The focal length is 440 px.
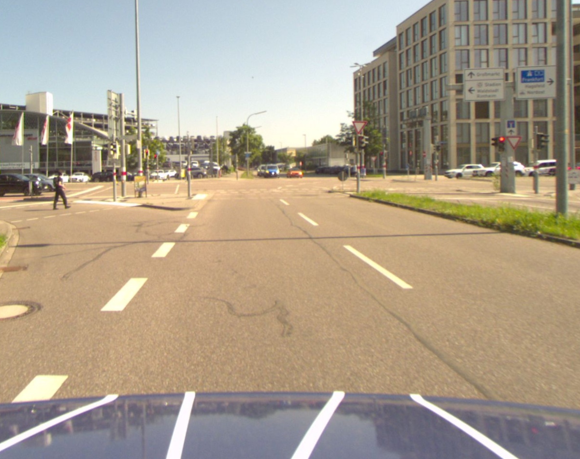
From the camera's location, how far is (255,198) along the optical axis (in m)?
24.1

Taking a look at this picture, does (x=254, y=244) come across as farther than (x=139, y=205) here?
No

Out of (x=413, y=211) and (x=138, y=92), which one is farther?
(x=138, y=92)

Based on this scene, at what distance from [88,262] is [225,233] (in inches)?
166

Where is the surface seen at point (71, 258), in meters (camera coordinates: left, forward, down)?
(4.39, 8.20, 0.62)

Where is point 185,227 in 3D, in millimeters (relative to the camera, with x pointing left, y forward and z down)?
(3079, 12377, -28)

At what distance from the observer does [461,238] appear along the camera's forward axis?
10.6 metres

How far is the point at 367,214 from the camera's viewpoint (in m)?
15.6

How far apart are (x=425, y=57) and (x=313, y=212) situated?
68.0 m

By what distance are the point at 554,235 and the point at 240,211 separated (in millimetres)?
9648

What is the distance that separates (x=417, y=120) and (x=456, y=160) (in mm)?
27135

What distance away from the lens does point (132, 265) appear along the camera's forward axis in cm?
762

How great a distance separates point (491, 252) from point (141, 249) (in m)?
6.70

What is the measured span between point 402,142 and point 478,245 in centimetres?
7831

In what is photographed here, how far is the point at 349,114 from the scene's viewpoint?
70.0 metres

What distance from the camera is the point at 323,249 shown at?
9440mm

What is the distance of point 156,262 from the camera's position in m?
7.89

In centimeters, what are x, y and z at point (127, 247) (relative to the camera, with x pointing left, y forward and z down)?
(359, 926, 43)

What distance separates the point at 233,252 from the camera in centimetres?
899

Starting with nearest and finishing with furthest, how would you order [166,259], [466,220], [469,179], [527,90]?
[166,259], [466,220], [527,90], [469,179]

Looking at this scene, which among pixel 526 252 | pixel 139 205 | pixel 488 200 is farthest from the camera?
pixel 488 200

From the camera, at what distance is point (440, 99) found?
70.9 meters

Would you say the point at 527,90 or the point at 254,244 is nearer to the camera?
the point at 254,244
